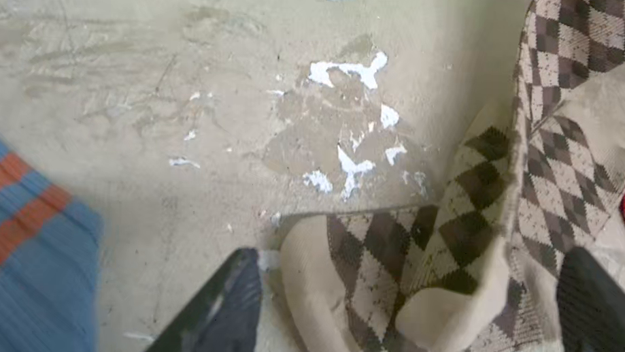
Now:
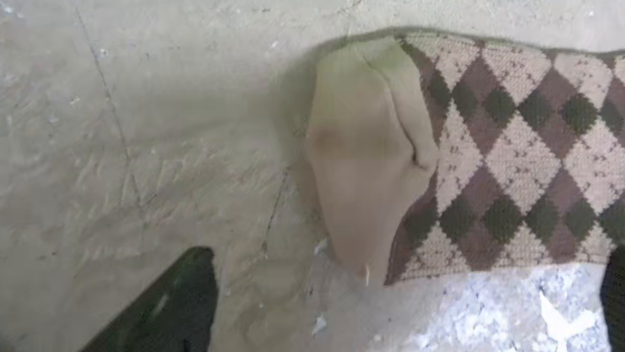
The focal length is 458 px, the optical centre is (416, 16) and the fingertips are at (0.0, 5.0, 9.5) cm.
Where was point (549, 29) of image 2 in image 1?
[351, 19]
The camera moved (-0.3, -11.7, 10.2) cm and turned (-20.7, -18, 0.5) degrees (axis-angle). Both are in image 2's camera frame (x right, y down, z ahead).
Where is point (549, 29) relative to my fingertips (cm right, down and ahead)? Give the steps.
In image 1: (351, 19)
Lens distortion: small
Corrected for the turn = (351, 19) rotated by (20.7, 18, -0.5) degrees = (498, -156)
Parallax in y = -156 - 29 = -185 px
Pixels from centre = -156 - 16 = -172 px
Depth = (focal length · move down - pixels from centre · move ahead) / parallax = (458 · (-11.7) - (-172) · 10.2) / (-185) = (-5358.6 - (-1754.4)) / (-185) = -3604.2 / (-185) = 19.5 cm
Right of the camera = (x - centre x) · depth / focal length = (549 - 416) · 19.5 / 458 = 5.7 cm
Down from the camera = (y - centre y) · depth / focal length = (29 - 16) · 19.5 / 458 = 0.6 cm
From the fingertips = (right, down, depth) - fingertips = (5.7, 0.6, 19.5) - (0.0, 5.0, 9.5) = (5.7, -4.4, 10.0) cm
If I closed now, would that point be between the fingertips? no
